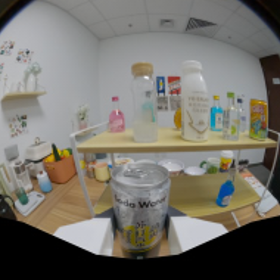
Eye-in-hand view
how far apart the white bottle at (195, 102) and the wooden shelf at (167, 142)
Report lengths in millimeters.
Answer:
roughly 85 mm
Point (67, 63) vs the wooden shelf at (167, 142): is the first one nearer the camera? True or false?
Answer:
false
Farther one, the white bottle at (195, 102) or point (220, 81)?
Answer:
point (220, 81)
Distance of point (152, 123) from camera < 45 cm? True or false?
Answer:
true
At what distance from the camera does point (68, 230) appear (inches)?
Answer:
roughly 2.5 in
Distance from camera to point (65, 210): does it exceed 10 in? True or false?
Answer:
true
